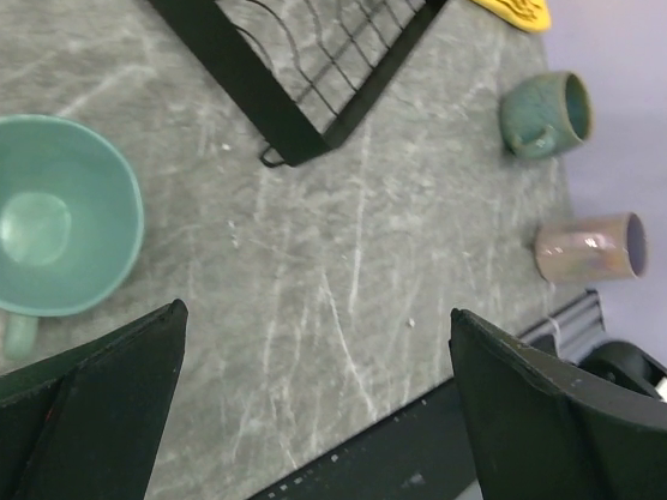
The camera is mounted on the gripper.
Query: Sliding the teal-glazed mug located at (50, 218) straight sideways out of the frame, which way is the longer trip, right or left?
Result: right
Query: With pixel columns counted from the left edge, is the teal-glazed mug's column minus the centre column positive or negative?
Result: negative
